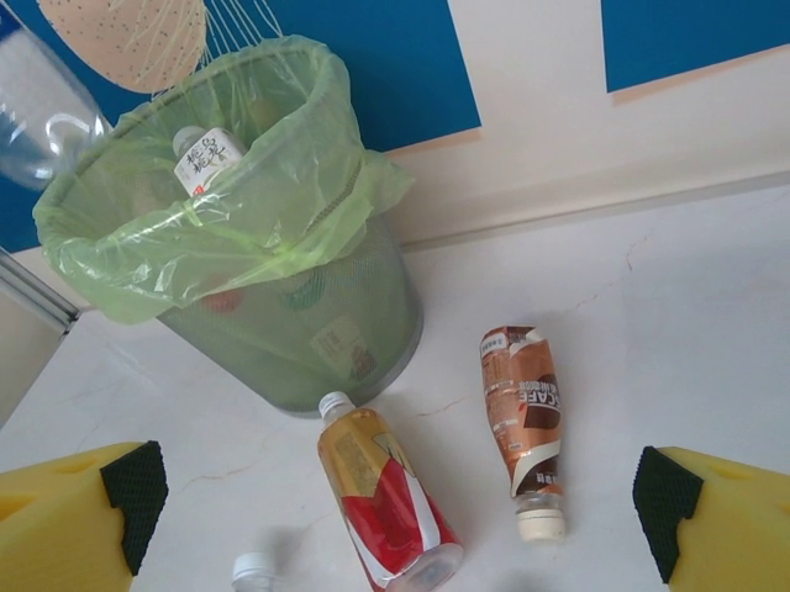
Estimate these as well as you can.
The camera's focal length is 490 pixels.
A hand sweeping in sideways from the right side of the frame would come level with which one first, the cap located at (538, 524) or the bottle located at (410, 551)? Format: JSON
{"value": "the cap"}

Suppose the cap located at (538, 524) stays put and the bottle located at (410, 551) gets nudged toward it. Seen from the camera, does the bottle located at (410, 551) slide right or left? Format: JSON
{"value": "right"}

